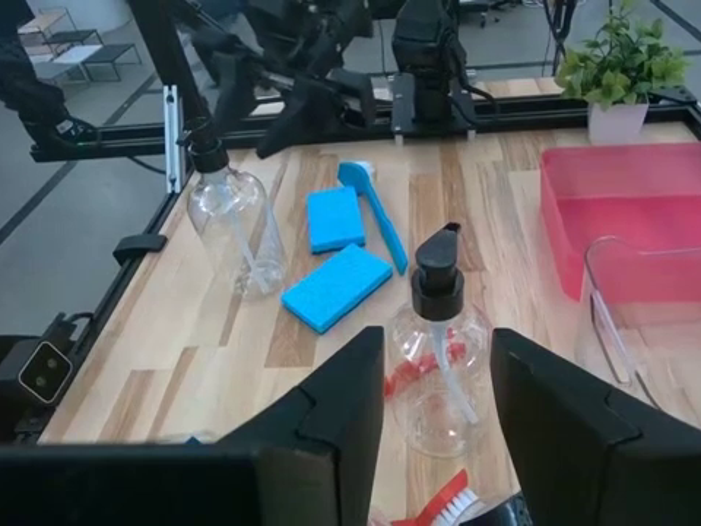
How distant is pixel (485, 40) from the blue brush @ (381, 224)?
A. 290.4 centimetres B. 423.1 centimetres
A. 290.4 centimetres
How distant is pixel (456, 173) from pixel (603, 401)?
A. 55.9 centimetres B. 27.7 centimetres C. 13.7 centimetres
A. 55.9 centimetres
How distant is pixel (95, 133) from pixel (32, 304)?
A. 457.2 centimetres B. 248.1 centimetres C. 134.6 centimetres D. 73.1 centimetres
C. 134.6 centimetres
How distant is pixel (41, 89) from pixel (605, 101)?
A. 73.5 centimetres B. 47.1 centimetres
A. 73.5 centimetres
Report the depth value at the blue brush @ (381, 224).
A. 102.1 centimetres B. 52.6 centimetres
B. 52.6 centimetres
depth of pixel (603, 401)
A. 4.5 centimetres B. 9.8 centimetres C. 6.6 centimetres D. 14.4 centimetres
C. 6.6 centimetres
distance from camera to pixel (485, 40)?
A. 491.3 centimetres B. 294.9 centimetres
B. 294.9 centimetres
